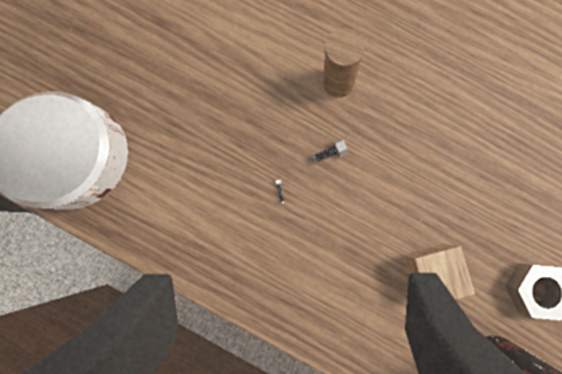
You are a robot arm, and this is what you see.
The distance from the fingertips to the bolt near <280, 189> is 18.5 cm.
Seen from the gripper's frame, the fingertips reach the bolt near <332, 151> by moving 1.6 cm to the right, 0.6 cm up and 19.1 cm forward.
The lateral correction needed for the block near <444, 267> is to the right.
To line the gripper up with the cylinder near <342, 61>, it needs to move 2.2 cm to the right.
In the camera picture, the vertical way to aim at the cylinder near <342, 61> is up.
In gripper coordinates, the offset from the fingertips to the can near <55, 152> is 18.0 cm to the left, 1.3 cm up and 15.9 cm forward.
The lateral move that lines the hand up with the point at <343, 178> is 2.5 cm to the right.
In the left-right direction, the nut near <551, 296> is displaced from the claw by 18.9 cm to the right.
